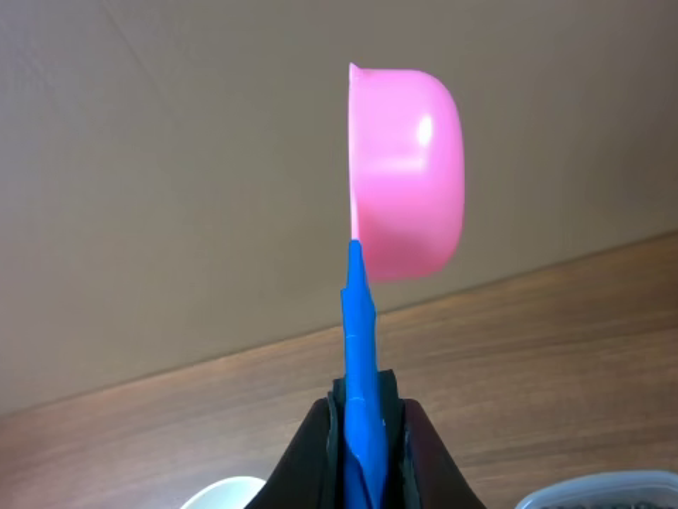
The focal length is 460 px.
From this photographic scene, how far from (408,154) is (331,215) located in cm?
41.9

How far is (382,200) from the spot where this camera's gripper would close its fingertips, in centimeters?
6.3

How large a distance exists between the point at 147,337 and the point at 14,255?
8.08 inches

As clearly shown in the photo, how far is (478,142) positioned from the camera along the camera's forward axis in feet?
1.573

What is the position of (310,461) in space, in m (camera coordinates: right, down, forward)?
(-0.004, 0.030, 0.068)

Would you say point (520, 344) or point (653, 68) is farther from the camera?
point (520, 344)

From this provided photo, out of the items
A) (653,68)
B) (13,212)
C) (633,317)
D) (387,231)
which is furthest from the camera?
(13,212)

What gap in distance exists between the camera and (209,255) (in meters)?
0.597

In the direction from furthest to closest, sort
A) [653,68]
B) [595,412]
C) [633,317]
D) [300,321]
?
[300,321], [633,317], [595,412], [653,68]

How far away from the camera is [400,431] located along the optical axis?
81 mm

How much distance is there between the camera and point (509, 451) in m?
0.467

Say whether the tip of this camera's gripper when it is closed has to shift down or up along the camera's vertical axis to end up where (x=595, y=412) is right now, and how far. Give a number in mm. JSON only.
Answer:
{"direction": "down", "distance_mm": 130}

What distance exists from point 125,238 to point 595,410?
573 millimetres

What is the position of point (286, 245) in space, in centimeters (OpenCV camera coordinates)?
(-6.5, -1.2, 58.3)

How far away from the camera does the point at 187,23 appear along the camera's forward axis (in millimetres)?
410

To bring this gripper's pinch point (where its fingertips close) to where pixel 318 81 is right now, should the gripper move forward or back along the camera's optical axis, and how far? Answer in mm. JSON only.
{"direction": "forward", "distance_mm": 345}

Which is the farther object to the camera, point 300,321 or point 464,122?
point 300,321

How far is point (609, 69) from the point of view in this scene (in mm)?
423

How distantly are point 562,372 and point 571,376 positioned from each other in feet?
0.033

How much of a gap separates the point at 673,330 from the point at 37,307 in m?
0.814

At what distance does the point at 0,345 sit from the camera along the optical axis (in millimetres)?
727

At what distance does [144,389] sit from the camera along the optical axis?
0.763 meters

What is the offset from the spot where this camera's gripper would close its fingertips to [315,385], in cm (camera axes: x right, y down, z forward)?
(-3.7, 14.3, 53.3)

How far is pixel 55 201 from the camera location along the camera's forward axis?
21.36 inches

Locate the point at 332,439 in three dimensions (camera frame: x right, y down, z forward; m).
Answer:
(-0.001, 0.031, 0.076)

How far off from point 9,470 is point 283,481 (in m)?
0.925
